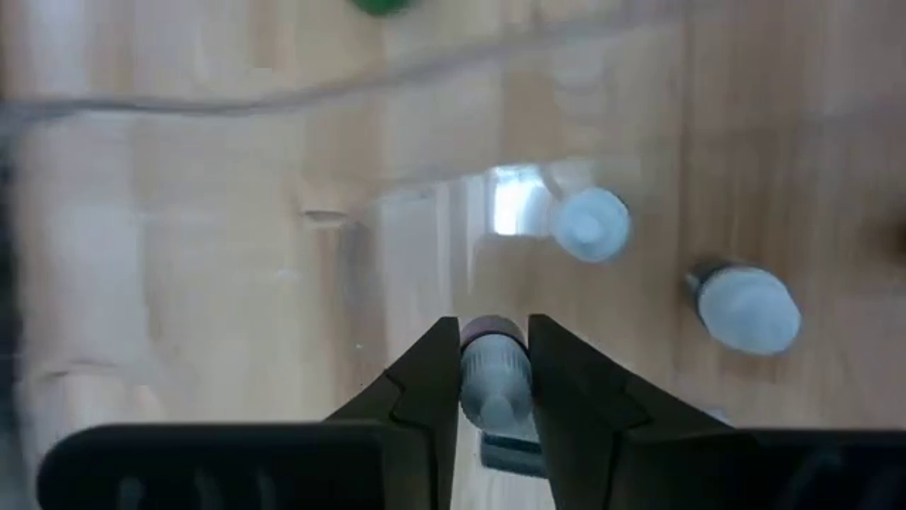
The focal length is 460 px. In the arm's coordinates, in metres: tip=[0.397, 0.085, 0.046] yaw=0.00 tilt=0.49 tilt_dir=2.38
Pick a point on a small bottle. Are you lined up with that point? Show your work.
Small bottle: at (746, 306)
Where the gripper would land: (499, 339)
Offset right in the picture ≈ 0.053 m
Offset up in the picture ≈ 0.009 m
Picture right, in the arm's axes = (cos(yaw), sin(yaw)) = (cos(0.00), sin(0.00)) = (1.000, 0.000)
Picture up, in the arm's axes = (-sin(yaw), cos(yaw)) = (0.000, 1.000)
Move = offset right × picture right + offset up × picture up = 0.053 × (1.000, 0.000) + 0.009 × (0.000, 1.000) = (0.053, 0.009) m
Goal = tip + move = (0.397, 0.085) + (0.053, 0.009) = (0.450, 0.094) m
Length of the move = √(0.053² + 0.009²) = 0.054 m
Lined up (within 0.02 m)? 0.054 ≥ 0.02, so no
